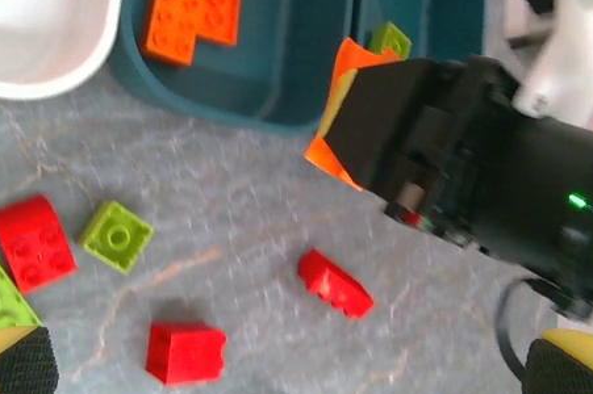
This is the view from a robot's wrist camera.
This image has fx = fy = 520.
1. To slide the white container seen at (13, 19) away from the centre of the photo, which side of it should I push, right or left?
right
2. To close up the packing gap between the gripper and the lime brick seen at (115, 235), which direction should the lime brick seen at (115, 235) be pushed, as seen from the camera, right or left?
right
